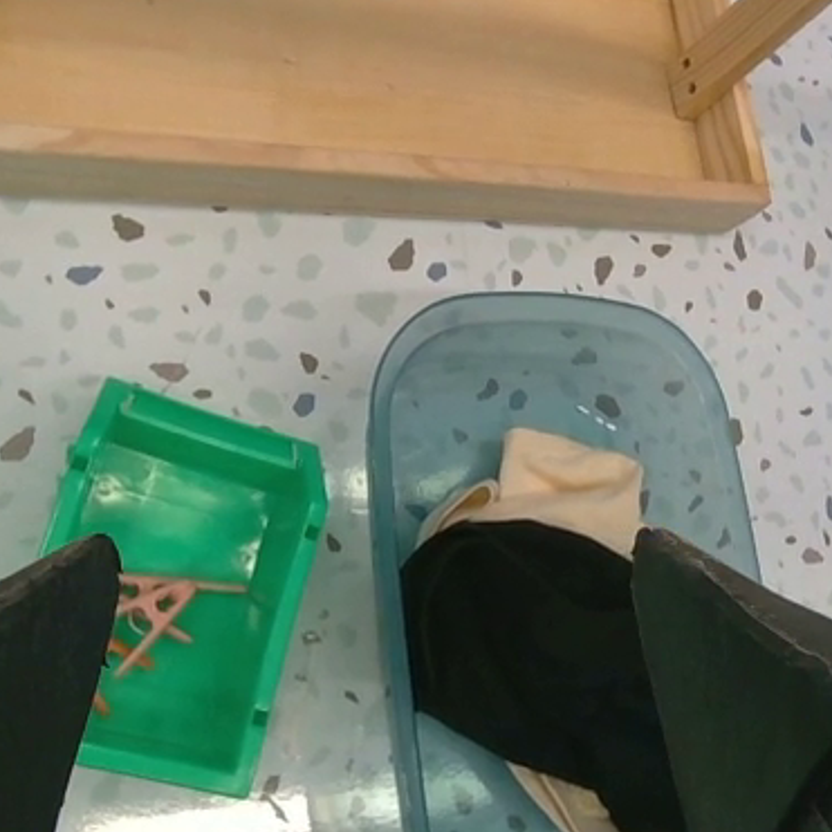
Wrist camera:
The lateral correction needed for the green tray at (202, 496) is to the left.
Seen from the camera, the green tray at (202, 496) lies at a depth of 49 centimetres.
